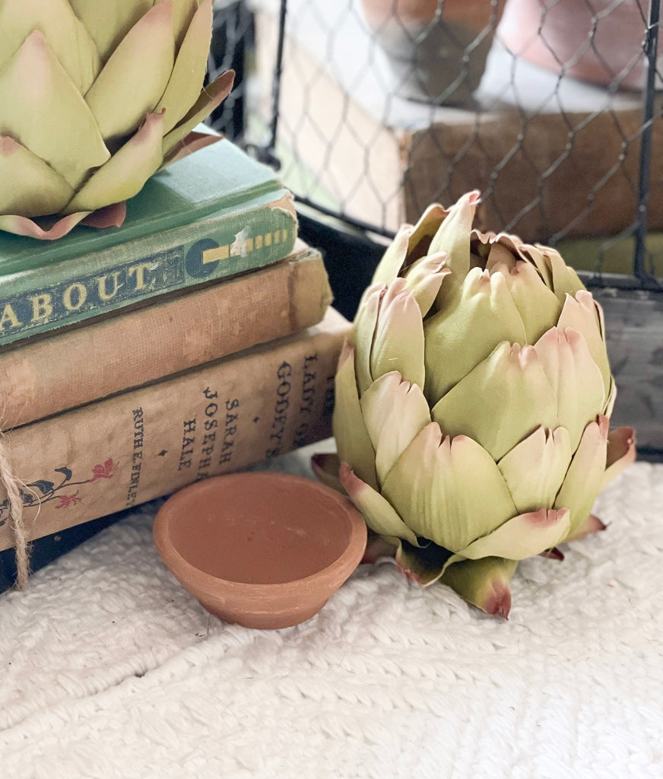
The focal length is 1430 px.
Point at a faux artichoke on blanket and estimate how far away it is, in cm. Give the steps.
Pixel: (474, 405)
Edge pixels: (464, 196), (490, 611)
Span in pixels = √((490 - 464)² + (611 - 196)²) = 416 px
Physical span ≈ 12.2 cm
Depth = focal length × physical span / span in pixels = 1430 × 12.2 / 416 = 41.9 cm
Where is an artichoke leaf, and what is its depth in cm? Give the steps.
Pixel: (352, 420)
Edge pixels: (344, 345), (370, 485)
Span in pixels = √((370 - 344)² + (485 - 345)²) = 142 px
Physical span ≈ 4.4 cm
Depth = focal length × physical span / span in pixels = 1430 × 4.4 / 142 = 44.3 cm
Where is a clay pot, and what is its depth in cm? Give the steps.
Pixel: (261, 545)
Edge pixels: (155, 539), (362, 551)
Span in pixels = √((362 - 155)² + (551 - 539)²) = 207 px
Physical span ≈ 6.4 cm
Depth = focal length × physical span / span in pixels = 1430 × 6.4 / 207 = 44.2 cm
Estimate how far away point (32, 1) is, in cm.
37.4
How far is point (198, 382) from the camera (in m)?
0.450
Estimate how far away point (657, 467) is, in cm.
51.2
